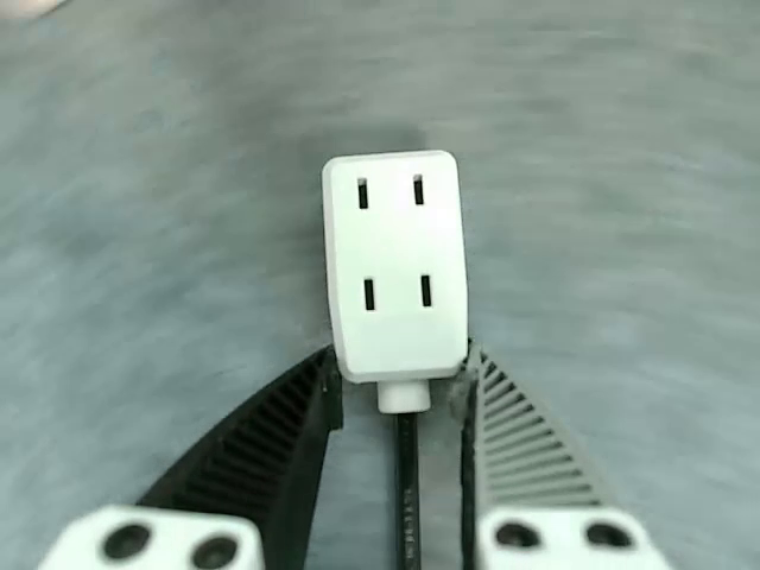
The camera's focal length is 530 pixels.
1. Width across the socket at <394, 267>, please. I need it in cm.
3.1 cm
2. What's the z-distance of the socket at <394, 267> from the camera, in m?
0.121 m
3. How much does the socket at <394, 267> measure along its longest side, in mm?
51 mm
